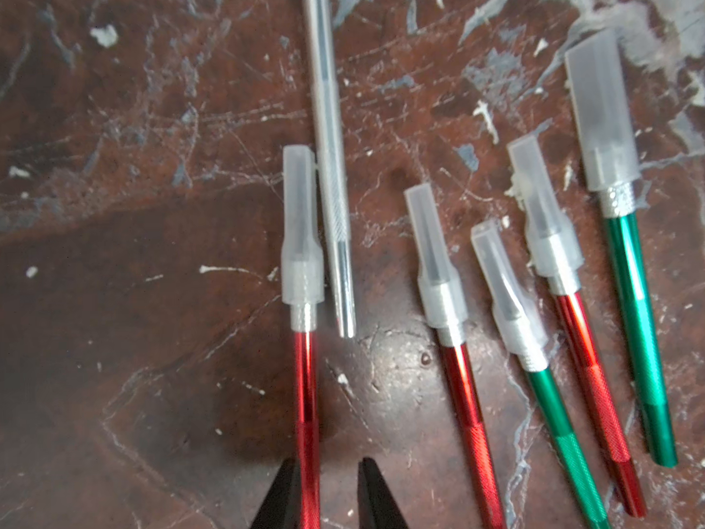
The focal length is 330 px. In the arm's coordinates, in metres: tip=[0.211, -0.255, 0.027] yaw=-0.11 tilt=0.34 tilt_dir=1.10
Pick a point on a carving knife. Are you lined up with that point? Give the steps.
Carving knife: pixel (305, 403)
Where the gripper would land: (323, 444)
Error right in the image ≈ -0.006 m
Error up in the image ≈ 0.014 m
Image right, in the arm's axes = (cos(yaw), sin(yaw)) = (cos(-0.11), sin(-0.11)) = (0.994, -0.110)
Image up, in the arm's axes = (-sin(yaw), cos(yaw)) = (0.110, 0.994)
Move = error right * image right + error up * image up = -0.006 * (0.994, -0.110) + 0.014 * (0.110, 0.994) = (-0.004, 0.015) m
Goal = tip + move = (0.211, -0.255) + (-0.004, 0.015) = (0.207, -0.240) m
Distance to move = sqrt((-0.004)^2 + 0.015^2) = 0.016 m
Lined up (within 0.02 m)? 0.016 < 0.02, so yes
